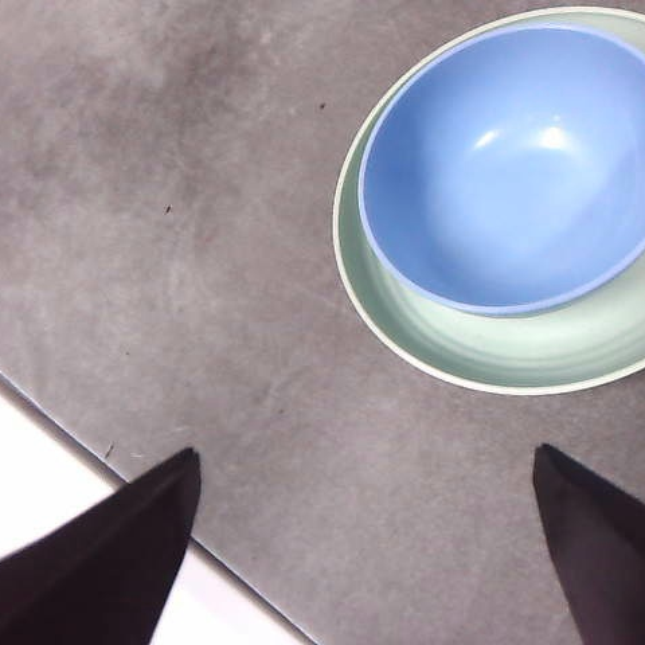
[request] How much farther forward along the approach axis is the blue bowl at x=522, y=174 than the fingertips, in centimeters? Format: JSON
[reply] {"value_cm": 22.4}
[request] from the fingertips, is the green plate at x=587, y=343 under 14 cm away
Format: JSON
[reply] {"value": false}
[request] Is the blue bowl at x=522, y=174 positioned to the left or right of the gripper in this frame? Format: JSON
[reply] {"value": "right"}
